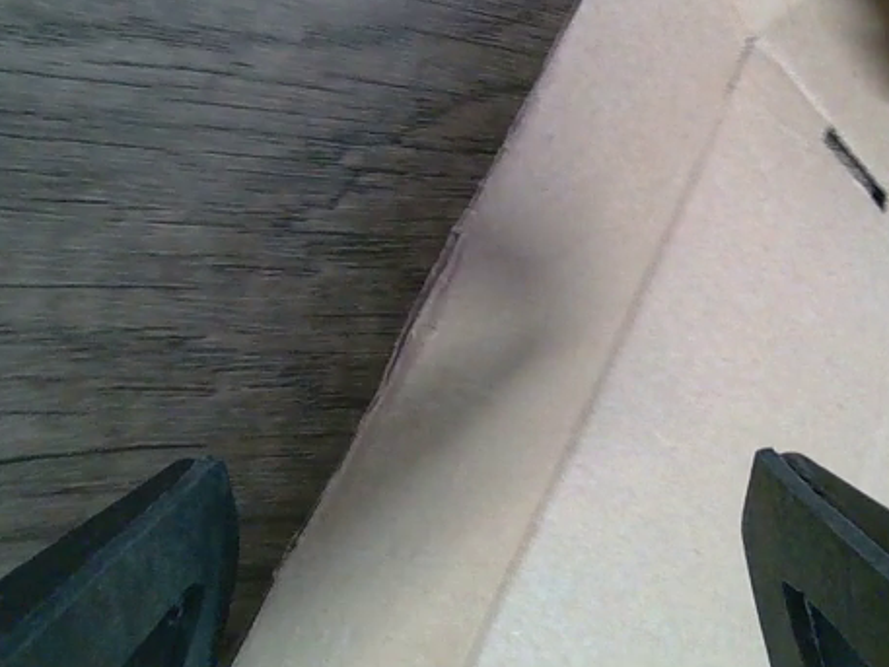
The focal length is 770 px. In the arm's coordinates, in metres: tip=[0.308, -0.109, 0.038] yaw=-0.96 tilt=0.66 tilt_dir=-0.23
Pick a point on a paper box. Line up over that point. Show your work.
Paper box: at (693, 275)
Spot straight below the gripper: (402, 446)
Error right in the image ≈ 0.062 m
Error up in the image ≈ 0.024 m
Image right, in the arm's axes = (cos(yaw), sin(yaw)) = (cos(-0.96), sin(-0.96)) = (0.574, -0.819)
Image up, in the arm's axes = (-sin(yaw), cos(yaw)) = (0.819, 0.574)
Move = error right × image right + error up × image up = 0.062 × (0.574, -0.819) + 0.024 × (0.819, 0.574) = (0.055, -0.037) m
Goal = tip + move = (0.308, -0.109) + (0.055, -0.037) = (0.363, -0.146) m
Distance to move = √(0.055² + (-0.037)²) = 0.066 m
Lined up already (within 0.02 m)? 0.066 ≥ 0.02, so no
